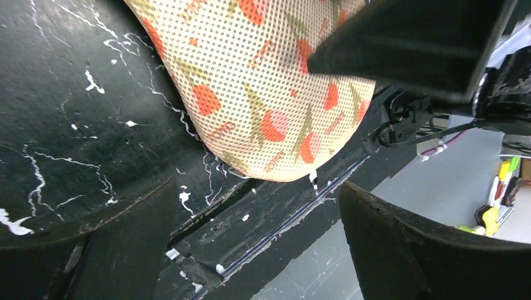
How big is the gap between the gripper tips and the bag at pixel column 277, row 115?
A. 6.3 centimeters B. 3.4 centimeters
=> A. 6.3 centimeters
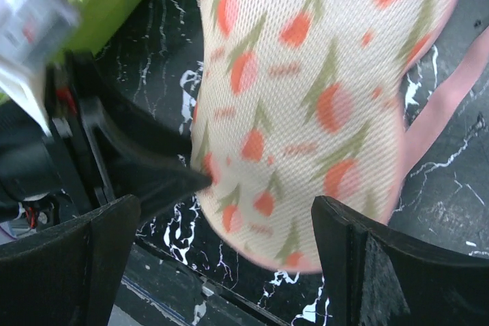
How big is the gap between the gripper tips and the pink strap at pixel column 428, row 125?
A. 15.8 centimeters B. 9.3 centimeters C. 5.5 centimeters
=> A. 15.8 centimeters
